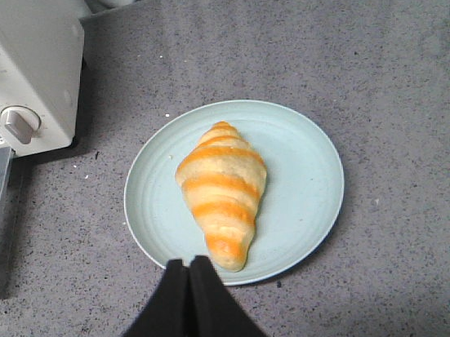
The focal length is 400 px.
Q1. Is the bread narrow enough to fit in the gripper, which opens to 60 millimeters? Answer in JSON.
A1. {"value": false}

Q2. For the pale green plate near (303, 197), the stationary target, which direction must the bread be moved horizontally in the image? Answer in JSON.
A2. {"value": "right"}

